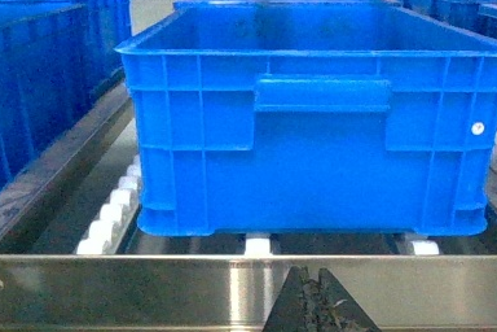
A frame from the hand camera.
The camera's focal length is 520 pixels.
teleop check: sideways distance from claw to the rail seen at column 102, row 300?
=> left: 5.9 in
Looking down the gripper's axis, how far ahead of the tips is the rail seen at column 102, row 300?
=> 9.6 in
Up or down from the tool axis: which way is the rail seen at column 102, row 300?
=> down
